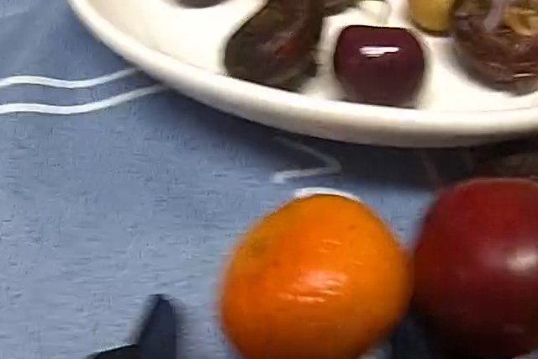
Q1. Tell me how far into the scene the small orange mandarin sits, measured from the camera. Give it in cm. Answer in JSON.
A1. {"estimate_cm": 8.9}

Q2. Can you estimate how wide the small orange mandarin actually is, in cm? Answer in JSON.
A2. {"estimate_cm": 3.8}

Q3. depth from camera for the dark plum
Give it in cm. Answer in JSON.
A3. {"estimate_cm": 8.3}

